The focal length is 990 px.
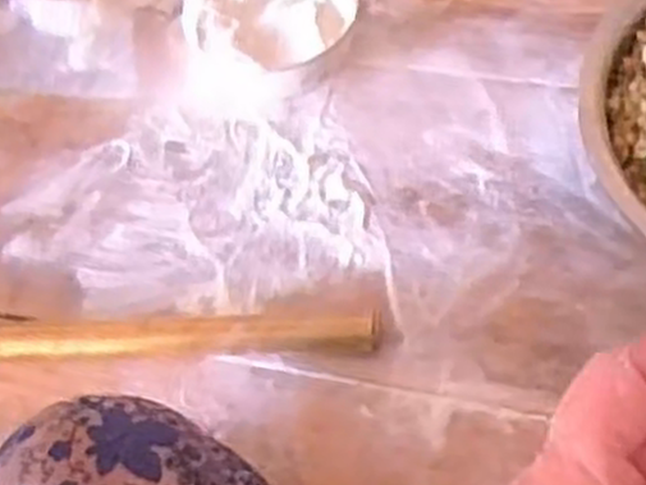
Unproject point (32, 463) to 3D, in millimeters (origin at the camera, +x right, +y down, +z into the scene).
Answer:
(-112, 85, 392)

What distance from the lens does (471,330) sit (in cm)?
60.0

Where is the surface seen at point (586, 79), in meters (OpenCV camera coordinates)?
(0.161, -0.099, 0.594)

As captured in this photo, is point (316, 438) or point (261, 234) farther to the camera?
point (261, 234)

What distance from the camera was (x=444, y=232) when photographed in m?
0.64

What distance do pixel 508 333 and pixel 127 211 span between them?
0.27 meters

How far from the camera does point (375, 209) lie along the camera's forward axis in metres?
0.65

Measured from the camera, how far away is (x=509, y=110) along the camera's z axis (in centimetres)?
67.4

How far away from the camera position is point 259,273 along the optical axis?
63.5 cm

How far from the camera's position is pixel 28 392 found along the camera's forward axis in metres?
0.60

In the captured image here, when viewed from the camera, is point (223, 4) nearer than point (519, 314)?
No

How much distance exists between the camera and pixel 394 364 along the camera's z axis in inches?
23.37

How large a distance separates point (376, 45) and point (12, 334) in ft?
1.04

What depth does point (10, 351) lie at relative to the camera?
0.61m

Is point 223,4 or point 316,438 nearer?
point 316,438

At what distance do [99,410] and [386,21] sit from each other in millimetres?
412

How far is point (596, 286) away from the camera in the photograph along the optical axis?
607 mm

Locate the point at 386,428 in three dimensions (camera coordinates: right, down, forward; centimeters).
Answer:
(3.7, 10.7, 57.7)

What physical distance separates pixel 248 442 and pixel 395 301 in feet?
0.40

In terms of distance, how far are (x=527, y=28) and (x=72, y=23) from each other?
334 mm

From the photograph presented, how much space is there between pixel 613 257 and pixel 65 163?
37.7 cm
